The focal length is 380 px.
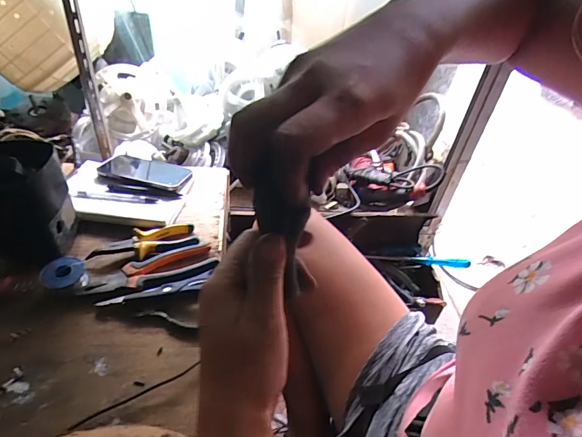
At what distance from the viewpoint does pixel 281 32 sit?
3.405ft

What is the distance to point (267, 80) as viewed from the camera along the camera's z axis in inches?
37.82

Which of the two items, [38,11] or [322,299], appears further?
[38,11]

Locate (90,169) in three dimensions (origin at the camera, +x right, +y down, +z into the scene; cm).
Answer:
(-37.5, -9.2, 71.8)

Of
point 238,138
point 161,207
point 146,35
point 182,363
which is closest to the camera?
point 238,138

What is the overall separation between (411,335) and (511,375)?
11.55 inches

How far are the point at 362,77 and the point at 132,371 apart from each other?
423 mm

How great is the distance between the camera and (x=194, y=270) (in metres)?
0.561

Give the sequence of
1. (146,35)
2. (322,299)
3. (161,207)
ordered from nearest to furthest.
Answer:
(322,299) → (161,207) → (146,35)

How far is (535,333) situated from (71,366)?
47.1 cm

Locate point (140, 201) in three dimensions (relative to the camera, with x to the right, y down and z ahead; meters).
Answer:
(-0.263, -0.029, 0.670)

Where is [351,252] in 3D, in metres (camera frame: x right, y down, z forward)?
(0.092, 0.052, 0.579)

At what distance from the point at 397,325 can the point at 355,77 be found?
0.400 m

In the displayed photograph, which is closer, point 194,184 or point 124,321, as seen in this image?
point 124,321

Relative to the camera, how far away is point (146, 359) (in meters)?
0.466

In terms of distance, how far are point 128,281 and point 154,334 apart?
0.088m

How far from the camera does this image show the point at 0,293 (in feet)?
1.645

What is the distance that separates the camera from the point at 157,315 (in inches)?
19.89

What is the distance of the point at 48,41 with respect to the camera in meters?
0.752

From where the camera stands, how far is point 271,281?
22.2cm

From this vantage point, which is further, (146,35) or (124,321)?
(146,35)

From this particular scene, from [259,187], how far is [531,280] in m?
0.183

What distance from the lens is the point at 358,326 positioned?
0.517 meters
